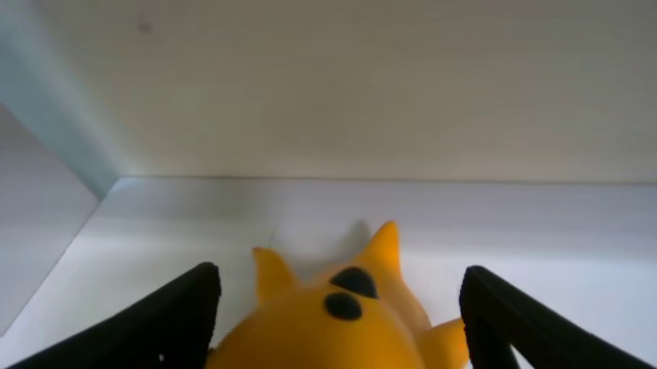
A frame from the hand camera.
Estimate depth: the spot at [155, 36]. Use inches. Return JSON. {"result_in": 7}
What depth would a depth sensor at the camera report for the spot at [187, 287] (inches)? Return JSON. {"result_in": 3}
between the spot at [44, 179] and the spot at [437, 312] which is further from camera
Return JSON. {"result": "spot at [44, 179]"}
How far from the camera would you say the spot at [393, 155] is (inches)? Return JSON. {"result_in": 9}
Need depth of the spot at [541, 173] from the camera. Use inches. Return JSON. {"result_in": 9}
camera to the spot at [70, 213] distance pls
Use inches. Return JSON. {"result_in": 10}
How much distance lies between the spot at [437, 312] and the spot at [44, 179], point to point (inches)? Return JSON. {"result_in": 11}
